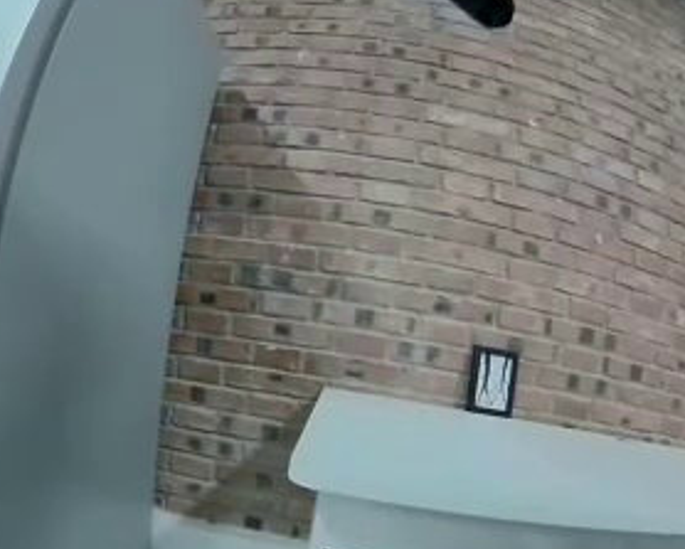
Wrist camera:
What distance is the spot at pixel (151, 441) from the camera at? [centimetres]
The spot at pixel (151, 441) sits about 67.3 centimetres away.
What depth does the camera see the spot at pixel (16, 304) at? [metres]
0.322 metres, roughly.
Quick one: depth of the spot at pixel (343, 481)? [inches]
It's about 8.8 inches away.
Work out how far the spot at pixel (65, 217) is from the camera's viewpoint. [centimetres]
I'd say 40.6 centimetres.
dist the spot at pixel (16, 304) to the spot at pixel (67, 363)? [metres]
~0.129 metres
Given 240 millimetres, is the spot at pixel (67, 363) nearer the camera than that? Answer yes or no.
No.
